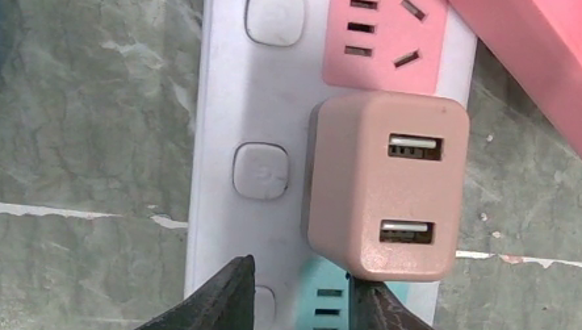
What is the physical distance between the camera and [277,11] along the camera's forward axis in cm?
15.3

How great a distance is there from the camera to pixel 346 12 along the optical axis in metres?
0.157

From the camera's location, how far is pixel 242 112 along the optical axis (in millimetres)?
157

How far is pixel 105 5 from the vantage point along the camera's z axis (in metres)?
0.177

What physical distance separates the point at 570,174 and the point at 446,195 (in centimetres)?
11.5

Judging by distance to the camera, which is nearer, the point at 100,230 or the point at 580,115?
the point at 580,115

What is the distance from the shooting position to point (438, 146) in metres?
0.119

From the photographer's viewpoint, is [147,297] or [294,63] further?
[147,297]

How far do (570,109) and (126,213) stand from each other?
5.52 inches

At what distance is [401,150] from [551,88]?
6.6 centimetres

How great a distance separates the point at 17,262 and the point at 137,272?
0.122 feet

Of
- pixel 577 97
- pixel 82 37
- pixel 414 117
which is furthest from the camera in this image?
pixel 82 37

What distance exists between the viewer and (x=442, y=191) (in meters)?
0.119

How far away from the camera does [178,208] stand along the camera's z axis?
0.189 meters

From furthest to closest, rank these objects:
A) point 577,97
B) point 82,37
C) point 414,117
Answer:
point 82,37, point 577,97, point 414,117

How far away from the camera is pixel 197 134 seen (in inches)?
6.22

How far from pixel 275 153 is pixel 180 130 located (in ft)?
0.137

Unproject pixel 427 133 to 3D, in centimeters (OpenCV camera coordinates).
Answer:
(2.9, -0.6, 11.7)

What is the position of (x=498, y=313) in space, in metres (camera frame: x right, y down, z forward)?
(0.081, 0.058, 0.212)

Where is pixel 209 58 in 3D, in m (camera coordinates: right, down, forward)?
(-0.021, -0.028, 0.154)

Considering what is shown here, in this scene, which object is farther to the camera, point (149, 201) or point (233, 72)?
point (149, 201)

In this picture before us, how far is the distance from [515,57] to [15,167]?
15.3cm

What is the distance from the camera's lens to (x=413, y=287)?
17.2cm
